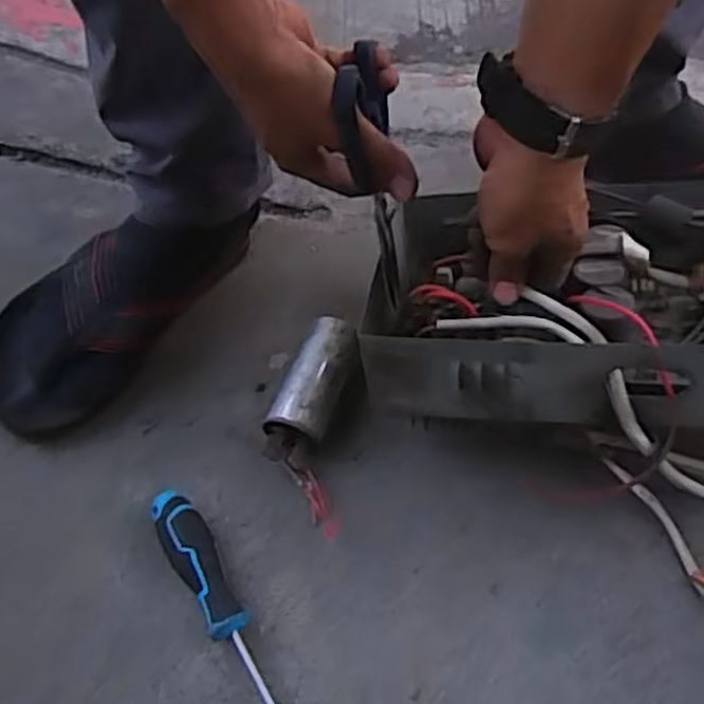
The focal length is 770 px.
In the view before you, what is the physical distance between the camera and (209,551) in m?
0.542

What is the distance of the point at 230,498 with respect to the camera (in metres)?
0.587

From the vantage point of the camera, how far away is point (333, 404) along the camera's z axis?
58.9cm

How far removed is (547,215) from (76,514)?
393 millimetres

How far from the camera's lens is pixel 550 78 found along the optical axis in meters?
0.392

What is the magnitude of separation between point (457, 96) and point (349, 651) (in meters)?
0.568

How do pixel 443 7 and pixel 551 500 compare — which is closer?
pixel 551 500

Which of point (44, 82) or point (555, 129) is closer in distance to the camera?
point (555, 129)

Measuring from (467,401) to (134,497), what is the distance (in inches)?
10.38

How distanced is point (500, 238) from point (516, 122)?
66 mm

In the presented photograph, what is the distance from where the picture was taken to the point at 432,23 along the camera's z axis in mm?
1029

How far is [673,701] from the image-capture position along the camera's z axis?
485mm

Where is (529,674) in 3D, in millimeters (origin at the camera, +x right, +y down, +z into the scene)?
(119, 217, 505)

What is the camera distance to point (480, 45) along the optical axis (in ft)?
3.327

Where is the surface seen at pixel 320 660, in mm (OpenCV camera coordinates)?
(-21, 211, 519)

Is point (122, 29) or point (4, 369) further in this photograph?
point (4, 369)

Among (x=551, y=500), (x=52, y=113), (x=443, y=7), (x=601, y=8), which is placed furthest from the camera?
(x=443, y=7)

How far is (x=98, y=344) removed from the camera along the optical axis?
1.915 feet

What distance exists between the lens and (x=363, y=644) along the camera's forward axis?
52.2 cm

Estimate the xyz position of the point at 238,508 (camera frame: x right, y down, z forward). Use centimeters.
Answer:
(-8.6, 11.9, 58.2)

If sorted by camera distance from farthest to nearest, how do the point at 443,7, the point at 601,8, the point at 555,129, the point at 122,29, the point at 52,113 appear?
the point at 443,7
the point at 52,113
the point at 122,29
the point at 555,129
the point at 601,8

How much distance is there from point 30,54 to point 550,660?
0.695 meters

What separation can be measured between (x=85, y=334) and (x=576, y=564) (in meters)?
0.396
